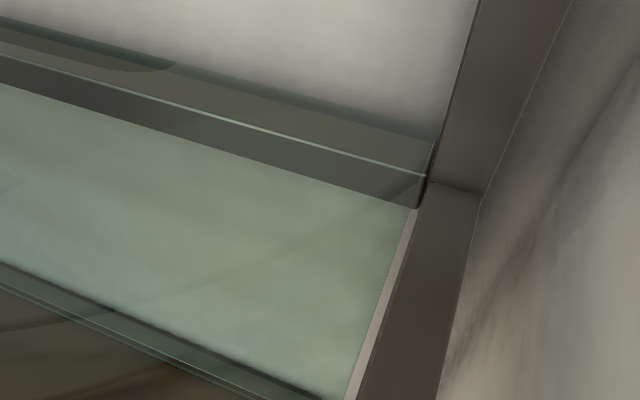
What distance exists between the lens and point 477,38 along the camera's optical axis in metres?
0.138

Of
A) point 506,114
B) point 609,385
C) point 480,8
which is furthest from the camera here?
point 506,114

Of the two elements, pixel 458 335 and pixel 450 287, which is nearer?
pixel 450 287

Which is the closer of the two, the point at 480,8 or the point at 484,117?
the point at 480,8

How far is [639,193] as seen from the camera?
117mm

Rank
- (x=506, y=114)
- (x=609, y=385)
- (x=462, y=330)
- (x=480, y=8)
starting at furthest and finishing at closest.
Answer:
1. (x=462, y=330)
2. (x=506, y=114)
3. (x=480, y=8)
4. (x=609, y=385)

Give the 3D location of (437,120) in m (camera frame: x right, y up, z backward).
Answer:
(0.052, 0.035, -0.202)

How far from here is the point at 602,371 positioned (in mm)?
107

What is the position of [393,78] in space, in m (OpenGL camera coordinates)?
(0.032, 0.052, -0.195)

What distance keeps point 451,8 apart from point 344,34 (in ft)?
0.146

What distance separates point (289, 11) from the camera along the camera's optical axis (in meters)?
0.190

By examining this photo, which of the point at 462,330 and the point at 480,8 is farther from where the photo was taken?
the point at 462,330

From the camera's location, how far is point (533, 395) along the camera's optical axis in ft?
0.484

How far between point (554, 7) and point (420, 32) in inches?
2.31

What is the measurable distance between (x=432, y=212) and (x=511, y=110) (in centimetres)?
4.7

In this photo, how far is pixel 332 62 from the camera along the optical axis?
0.201 meters

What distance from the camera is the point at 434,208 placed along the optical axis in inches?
6.97

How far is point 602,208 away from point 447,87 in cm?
7.7

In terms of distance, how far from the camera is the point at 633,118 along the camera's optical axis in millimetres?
137

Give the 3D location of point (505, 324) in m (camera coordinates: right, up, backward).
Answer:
(0.088, -0.059, -0.215)

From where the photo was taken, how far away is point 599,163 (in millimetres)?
155

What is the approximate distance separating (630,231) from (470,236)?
2.30 inches

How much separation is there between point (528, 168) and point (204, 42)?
0.534 feet
